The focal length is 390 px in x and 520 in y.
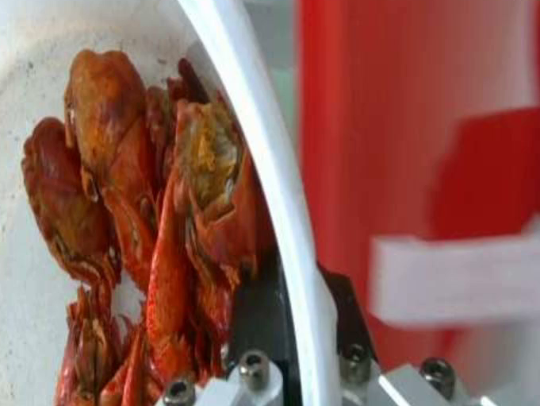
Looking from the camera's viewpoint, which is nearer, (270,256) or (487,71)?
(270,256)

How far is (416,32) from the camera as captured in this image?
19.5cm

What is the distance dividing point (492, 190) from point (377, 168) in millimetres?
81

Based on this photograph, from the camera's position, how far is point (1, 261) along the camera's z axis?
172mm

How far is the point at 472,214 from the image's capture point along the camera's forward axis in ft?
0.733

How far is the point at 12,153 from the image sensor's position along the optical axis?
0.168 m

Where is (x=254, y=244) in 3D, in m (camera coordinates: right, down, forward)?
(-0.005, 0.010, 0.117)

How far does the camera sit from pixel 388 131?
0.640 ft

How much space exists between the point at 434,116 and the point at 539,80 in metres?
0.074

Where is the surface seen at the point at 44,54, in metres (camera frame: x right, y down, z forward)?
(-0.094, -0.046, 0.161)

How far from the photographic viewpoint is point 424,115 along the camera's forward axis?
0.659ft

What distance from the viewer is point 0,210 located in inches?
6.71

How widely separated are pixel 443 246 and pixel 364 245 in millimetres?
53

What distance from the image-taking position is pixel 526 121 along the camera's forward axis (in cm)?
22.8

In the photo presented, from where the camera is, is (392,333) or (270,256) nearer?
(270,256)

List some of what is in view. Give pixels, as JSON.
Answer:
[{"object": "shrimp", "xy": [144, 229]}]
